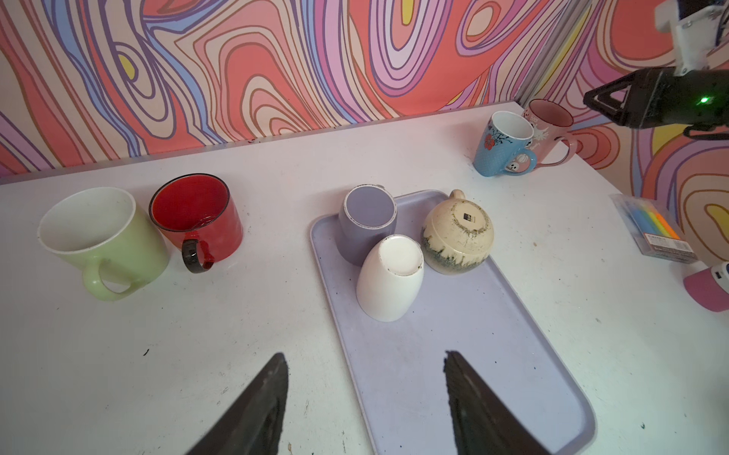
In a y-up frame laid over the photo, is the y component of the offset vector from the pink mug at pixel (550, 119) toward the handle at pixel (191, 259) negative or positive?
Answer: negative
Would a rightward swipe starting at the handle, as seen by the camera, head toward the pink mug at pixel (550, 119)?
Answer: yes
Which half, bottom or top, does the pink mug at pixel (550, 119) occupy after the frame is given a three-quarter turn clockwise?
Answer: top
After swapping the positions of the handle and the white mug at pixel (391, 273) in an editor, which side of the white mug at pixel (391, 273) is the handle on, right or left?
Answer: right
